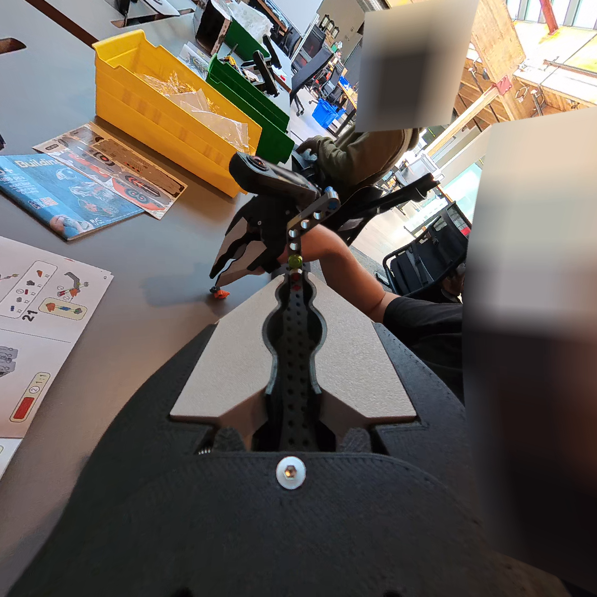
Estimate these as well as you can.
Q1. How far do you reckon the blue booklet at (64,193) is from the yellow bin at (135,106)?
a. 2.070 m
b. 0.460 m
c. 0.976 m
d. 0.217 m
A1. d

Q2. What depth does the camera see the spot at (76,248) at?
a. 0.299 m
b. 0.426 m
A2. a

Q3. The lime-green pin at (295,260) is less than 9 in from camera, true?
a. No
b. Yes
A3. b

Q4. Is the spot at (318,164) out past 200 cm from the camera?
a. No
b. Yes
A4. a

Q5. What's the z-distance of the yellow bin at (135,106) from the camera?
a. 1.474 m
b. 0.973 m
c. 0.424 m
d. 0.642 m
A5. c

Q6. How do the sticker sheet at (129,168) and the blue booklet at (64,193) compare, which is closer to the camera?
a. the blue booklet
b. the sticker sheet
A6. a

